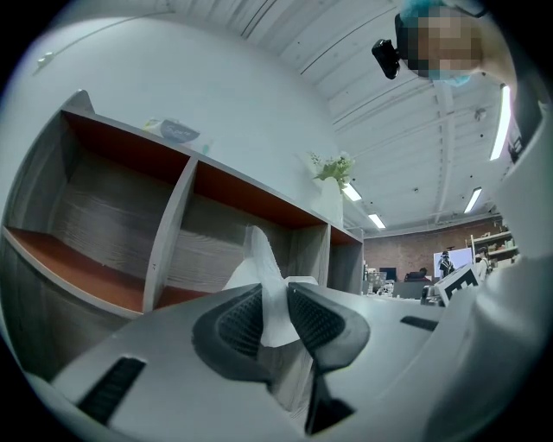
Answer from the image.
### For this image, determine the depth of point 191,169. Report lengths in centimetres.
14.5

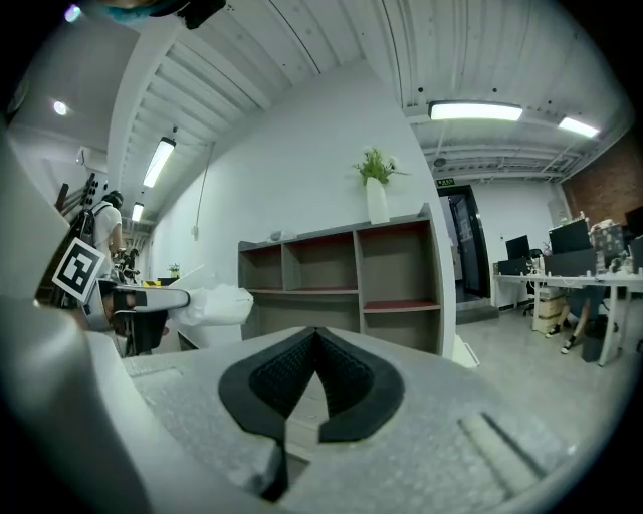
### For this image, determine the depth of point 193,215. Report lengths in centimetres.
139.1

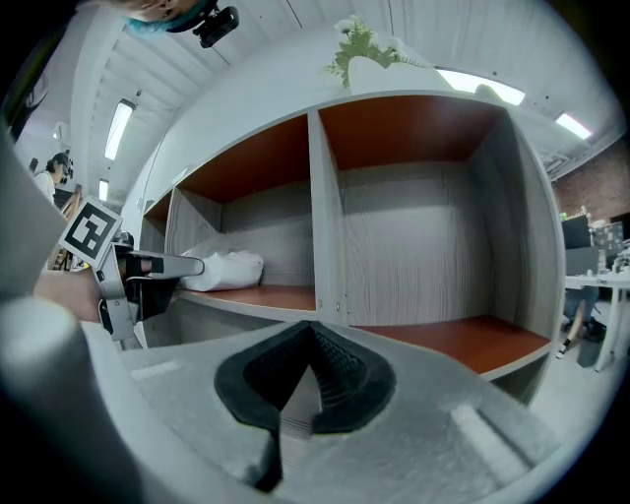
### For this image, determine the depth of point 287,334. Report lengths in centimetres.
8.7

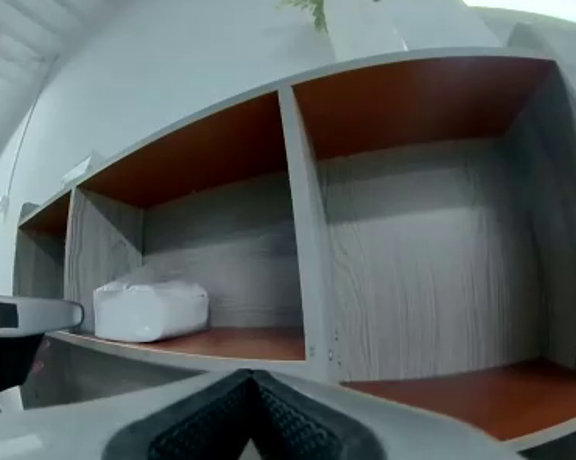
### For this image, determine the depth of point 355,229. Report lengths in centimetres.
26.7

